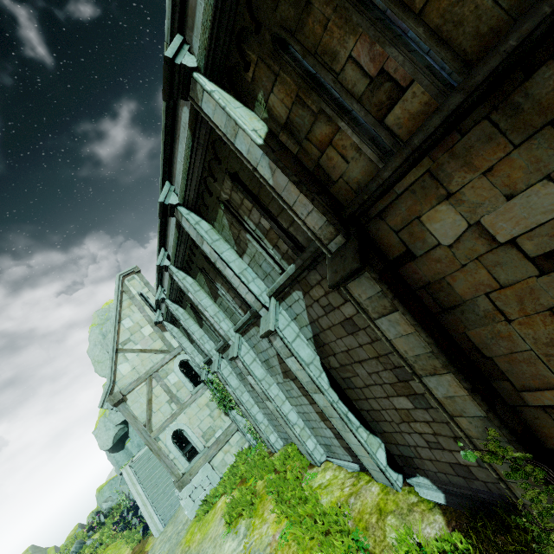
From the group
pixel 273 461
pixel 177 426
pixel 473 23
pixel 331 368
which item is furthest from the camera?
pixel 177 426

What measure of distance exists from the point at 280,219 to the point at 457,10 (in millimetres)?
3790

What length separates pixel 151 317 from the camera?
17.5 metres

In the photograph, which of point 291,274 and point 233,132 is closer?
point 233,132

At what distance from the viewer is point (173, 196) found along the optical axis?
7.71 m

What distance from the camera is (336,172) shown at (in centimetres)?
445

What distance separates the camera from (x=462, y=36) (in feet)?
9.02

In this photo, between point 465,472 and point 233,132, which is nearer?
point 233,132

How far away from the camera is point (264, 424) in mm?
13023

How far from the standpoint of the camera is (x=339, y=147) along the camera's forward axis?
4.18 metres

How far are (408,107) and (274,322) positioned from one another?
17.2ft

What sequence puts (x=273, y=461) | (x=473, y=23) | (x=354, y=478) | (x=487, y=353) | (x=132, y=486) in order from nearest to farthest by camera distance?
(x=473, y=23) < (x=487, y=353) < (x=354, y=478) < (x=273, y=461) < (x=132, y=486)

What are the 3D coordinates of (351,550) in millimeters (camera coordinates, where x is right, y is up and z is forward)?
(1553, -5731, 5812)

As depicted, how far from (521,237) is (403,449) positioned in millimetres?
5592

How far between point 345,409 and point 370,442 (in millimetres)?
981

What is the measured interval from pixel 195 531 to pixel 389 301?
15418 millimetres

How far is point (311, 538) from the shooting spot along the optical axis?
6.98 metres

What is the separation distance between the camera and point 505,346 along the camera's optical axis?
12.5ft

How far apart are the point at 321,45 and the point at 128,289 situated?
17594 mm

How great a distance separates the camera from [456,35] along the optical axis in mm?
2771

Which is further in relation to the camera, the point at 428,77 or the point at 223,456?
the point at 223,456

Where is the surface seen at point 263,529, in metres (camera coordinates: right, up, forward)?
(-0.42, -7.99, 8.77)

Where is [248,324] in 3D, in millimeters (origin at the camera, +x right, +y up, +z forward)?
(-960, -1610, 9453)
